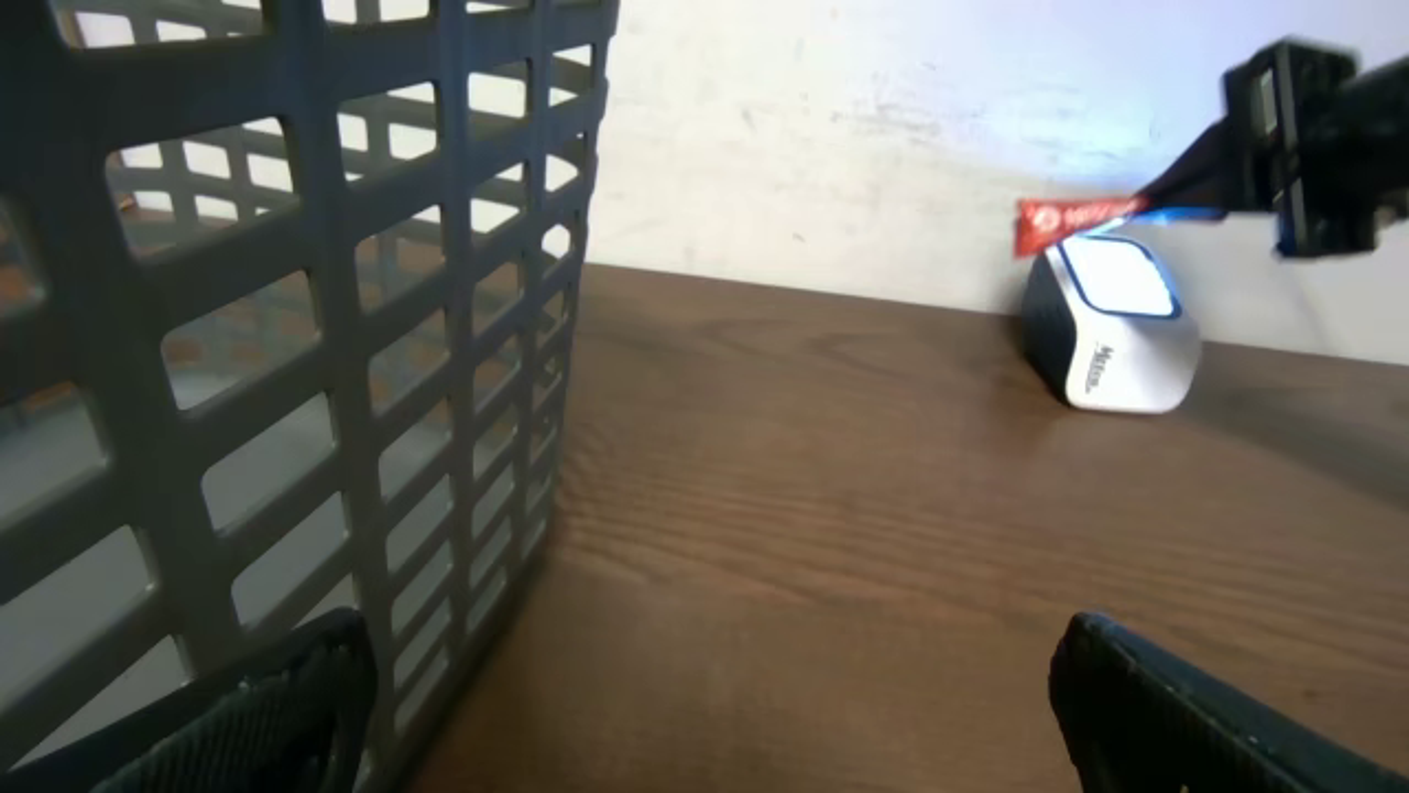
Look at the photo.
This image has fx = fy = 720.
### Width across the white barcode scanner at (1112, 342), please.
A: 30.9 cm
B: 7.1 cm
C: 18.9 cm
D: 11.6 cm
D: 11.6 cm

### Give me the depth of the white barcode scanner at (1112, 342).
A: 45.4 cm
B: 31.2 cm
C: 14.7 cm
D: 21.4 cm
A: 45.4 cm

